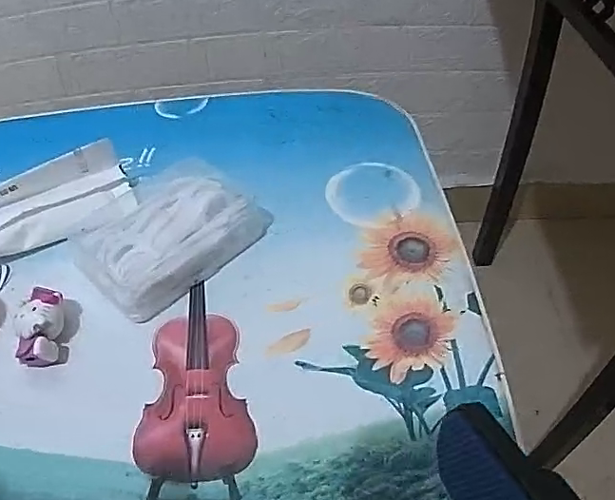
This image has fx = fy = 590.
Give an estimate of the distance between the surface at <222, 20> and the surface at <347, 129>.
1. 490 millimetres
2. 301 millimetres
1.
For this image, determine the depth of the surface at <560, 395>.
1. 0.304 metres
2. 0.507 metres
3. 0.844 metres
3.
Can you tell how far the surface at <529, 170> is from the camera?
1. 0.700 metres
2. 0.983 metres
2.
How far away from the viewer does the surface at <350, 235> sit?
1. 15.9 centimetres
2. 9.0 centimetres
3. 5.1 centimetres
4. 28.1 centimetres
4.
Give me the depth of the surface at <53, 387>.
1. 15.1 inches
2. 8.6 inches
2.
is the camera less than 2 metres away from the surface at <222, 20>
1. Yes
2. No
1.
